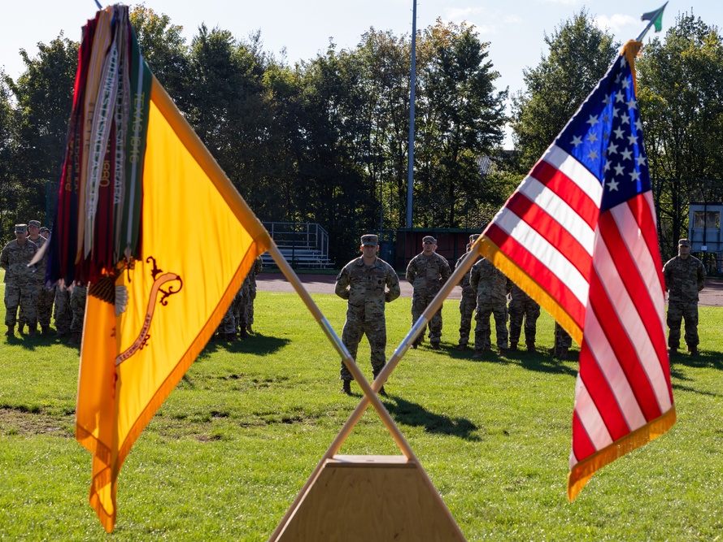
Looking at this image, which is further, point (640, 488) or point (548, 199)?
point (640, 488)

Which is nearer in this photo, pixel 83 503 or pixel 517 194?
pixel 517 194

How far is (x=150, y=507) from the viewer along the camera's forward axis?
6.87m

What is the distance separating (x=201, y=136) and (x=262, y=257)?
9.84 m

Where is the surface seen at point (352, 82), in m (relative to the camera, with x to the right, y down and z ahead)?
(-0.57, -11.97, 52.04)

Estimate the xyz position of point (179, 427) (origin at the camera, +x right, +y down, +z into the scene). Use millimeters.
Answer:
(-2196, 1882, 9897)

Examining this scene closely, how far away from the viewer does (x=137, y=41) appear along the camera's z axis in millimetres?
4461

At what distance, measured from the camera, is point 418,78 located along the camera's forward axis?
51.8 metres

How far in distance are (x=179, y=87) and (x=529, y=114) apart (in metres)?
21.5

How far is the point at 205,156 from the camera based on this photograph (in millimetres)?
4564

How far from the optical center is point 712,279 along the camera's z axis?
1702 inches

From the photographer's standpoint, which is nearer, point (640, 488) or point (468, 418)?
point (640, 488)

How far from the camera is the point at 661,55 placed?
161 ft

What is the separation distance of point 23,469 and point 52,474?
0.39 m

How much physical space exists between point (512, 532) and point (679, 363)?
10.5 m

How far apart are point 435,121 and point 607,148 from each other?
1879 inches

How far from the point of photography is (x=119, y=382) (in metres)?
4.53

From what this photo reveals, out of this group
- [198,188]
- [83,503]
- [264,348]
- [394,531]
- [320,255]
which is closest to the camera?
[394,531]

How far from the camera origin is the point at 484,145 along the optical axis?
51201 mm

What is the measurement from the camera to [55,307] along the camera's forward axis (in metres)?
17.6

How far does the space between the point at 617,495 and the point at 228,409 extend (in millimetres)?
5325

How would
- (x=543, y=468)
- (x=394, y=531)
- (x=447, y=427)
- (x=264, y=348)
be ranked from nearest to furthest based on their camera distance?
1. (x=394, y=531)
2. (x=543, y=468)
3. (x=447, y=427)
4. (x=264, y=348)

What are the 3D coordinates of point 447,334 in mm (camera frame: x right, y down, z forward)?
(2079, 1529, 19753)
